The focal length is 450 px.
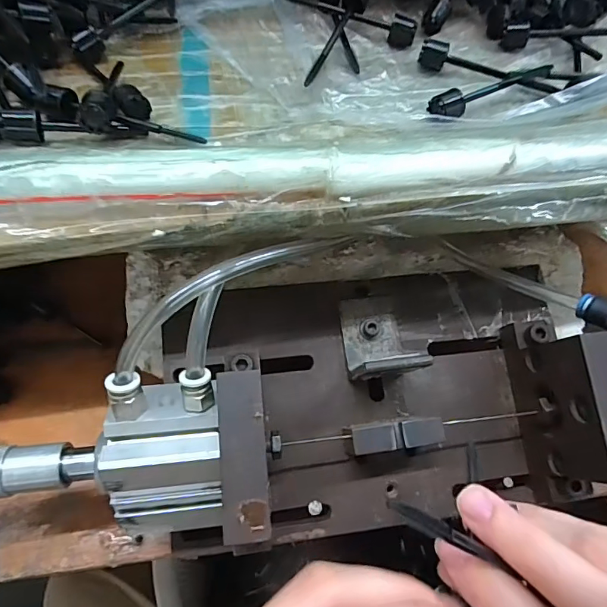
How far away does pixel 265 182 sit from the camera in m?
0.20

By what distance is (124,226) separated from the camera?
0.648ft

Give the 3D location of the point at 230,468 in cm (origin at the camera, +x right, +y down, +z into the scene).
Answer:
(-3.1, 6.9, 18.8)

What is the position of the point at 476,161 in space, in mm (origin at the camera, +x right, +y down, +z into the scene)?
(82, -67, 213)

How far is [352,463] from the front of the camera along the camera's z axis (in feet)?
0.85

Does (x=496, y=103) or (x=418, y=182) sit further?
(x=496, y=103)

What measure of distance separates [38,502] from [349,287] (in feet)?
0.74

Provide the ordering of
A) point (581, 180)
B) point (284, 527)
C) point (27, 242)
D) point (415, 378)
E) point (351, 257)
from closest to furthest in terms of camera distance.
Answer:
point (27, 242)
point (581, 180)
point (284, 527)
point (415, 378)
point (351, 257)

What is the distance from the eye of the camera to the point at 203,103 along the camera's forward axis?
0.25 metres

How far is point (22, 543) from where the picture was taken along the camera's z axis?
25.5 cm

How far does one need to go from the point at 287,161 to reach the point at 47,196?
0.10m

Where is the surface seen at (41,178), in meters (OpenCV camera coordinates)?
(-0.110, -0.052, 0.191)

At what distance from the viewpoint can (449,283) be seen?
0.29 meters

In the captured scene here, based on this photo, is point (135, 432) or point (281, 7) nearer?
point (135, 432)

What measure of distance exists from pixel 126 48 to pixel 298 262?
162 millimetres

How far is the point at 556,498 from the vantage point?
245 mm

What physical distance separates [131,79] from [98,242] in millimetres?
113

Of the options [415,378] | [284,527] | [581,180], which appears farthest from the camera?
[415,378]

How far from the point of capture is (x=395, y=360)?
8.87 inches

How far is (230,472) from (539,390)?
0.17 meters

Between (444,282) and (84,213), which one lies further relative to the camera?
(444,282)

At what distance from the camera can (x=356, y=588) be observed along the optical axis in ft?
0.44

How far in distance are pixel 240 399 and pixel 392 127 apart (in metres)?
0.16
